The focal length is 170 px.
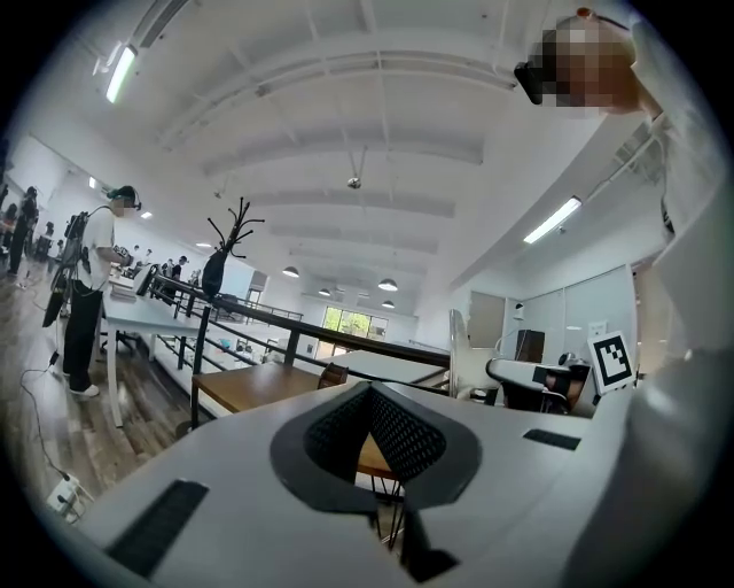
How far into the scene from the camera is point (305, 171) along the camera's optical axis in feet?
9.802

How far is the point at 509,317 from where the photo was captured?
10.425 feet

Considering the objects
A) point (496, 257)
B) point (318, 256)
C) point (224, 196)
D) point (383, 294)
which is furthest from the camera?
point (383, 294)

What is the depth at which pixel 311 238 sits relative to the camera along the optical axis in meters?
5.218

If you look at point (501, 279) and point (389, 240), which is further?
point (389, 240)

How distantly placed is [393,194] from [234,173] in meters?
3.690

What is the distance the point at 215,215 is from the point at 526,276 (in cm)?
787.0

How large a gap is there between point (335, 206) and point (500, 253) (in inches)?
142.23

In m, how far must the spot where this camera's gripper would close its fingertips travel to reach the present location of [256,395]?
0.726

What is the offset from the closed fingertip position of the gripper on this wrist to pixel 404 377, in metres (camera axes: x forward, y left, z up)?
(2.301, -0.566, -1.199)

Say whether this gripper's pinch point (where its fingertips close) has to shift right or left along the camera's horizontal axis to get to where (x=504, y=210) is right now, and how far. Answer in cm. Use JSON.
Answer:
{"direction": "right", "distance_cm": 135.8}

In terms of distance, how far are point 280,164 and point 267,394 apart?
3.946m

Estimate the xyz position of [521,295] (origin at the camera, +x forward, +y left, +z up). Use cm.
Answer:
(308.1, -343.0, -5.0)

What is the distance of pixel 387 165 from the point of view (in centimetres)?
260.0

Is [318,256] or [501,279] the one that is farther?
[318,256]

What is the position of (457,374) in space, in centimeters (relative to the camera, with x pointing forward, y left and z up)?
(21.6, -12.9, -11.5)

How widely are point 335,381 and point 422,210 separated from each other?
3667 millimetres

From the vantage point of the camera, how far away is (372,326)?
682.5 cm

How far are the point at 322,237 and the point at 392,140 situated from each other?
341.7cm

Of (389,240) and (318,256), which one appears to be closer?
(389,240)

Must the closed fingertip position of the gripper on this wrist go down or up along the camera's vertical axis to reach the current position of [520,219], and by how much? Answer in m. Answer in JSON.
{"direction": "up", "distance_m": 0.665}

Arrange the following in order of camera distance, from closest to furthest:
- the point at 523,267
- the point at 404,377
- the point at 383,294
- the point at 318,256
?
1. the point at 404,377
2. the point at 523,267
3. the point at 318,256
4. the point at 383,294

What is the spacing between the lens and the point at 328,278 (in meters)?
7.416

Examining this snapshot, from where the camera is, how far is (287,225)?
16.306 ft

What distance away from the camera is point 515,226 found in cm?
119.6

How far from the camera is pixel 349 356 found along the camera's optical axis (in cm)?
263.4

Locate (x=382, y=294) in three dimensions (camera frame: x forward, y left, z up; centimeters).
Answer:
(720.8, -69.8, -4.8)
